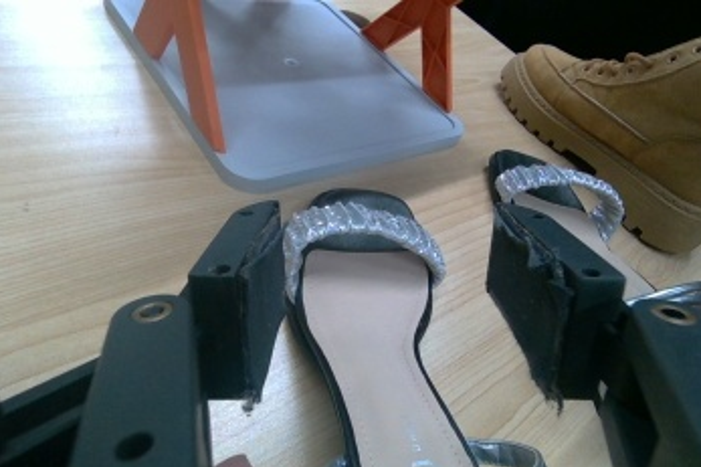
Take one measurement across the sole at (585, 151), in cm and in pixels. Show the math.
Physical size ≈ 26.1 cm
Edges: (501, 84), (700, 243)
Apparent size = √((700 − 501)² + (243 − 84)²) = 255 px
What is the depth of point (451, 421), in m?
0.181
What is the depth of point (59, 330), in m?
0.192
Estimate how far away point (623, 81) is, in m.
0.394
